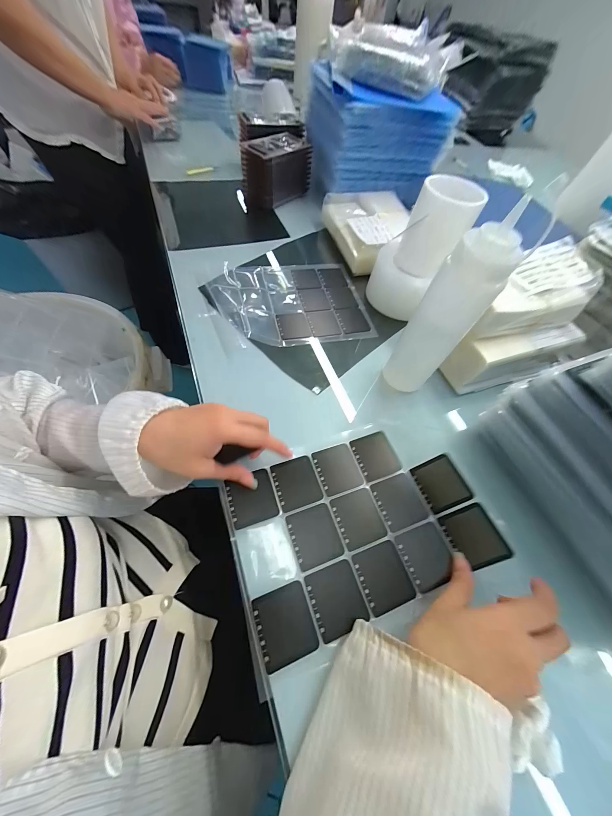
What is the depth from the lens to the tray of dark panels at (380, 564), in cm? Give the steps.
Edge pixels: (257, 648), (499, 530)
True size across the line of sight ≈ 29.1 cm
Size in the image = √((499 − 257)² + (648 − 530)²) = 269 px
Focal length ≈ 270 px
Depth = focal length × true size / size in the image = 270 × 29.1 / 269 = 29.2 cm
